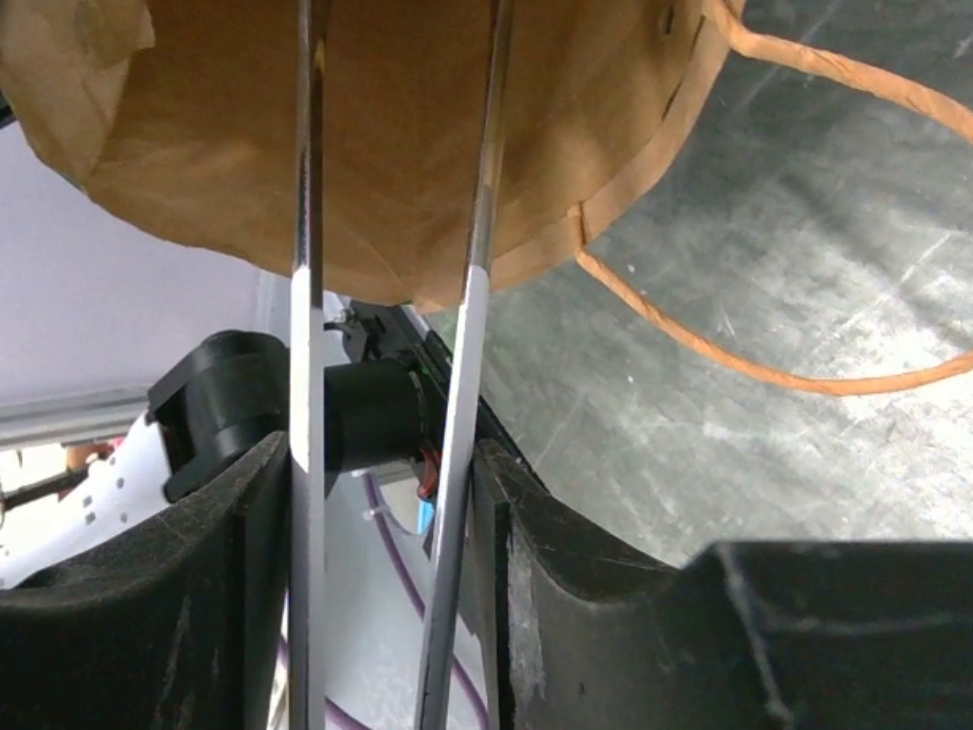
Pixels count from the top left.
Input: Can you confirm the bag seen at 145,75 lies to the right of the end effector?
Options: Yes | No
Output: No
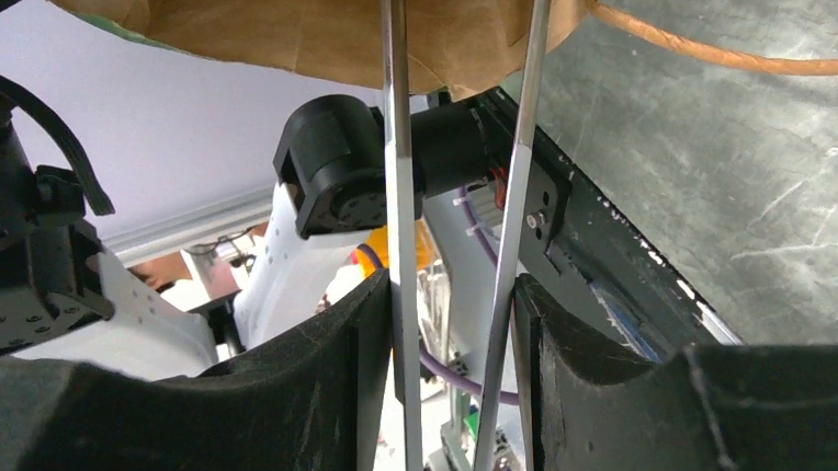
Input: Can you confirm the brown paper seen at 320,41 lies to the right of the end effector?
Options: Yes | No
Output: No
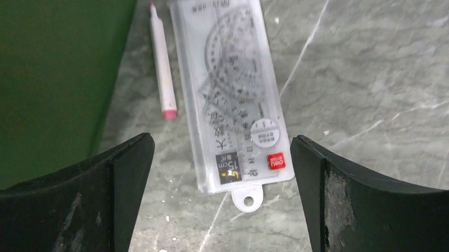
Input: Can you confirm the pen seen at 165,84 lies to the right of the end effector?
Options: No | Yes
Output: No
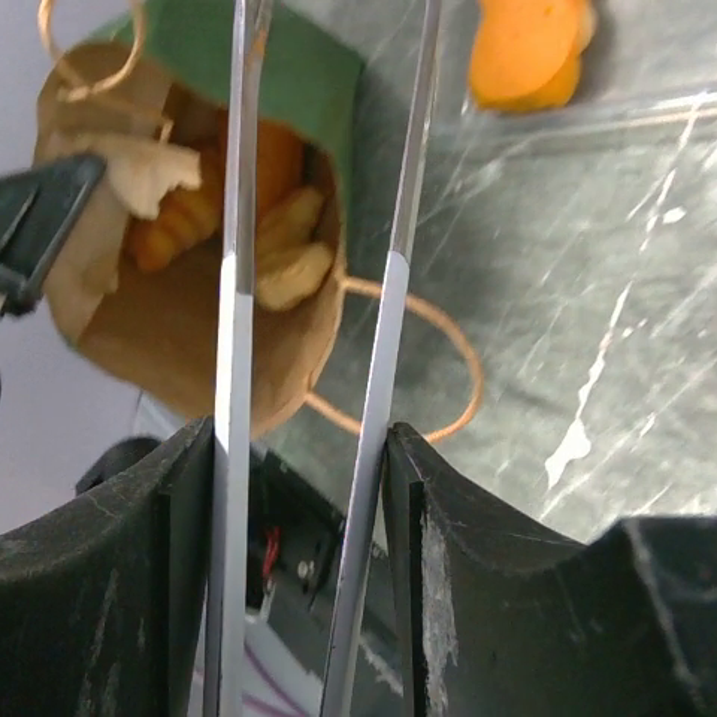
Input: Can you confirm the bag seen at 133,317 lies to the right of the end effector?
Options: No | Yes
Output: No
